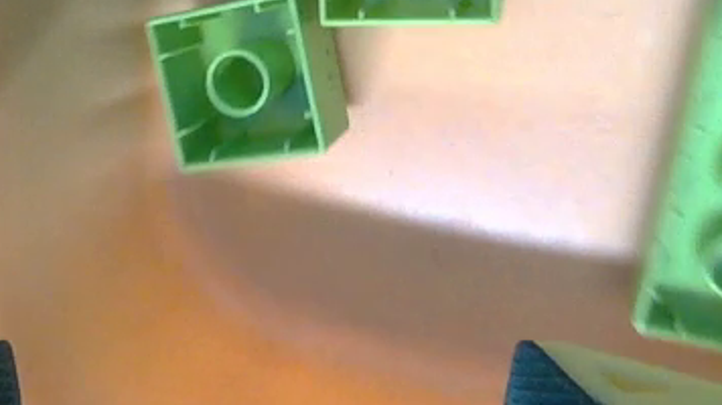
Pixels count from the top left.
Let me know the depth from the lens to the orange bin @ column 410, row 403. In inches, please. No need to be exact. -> 7 inches
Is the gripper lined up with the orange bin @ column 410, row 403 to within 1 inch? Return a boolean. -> false
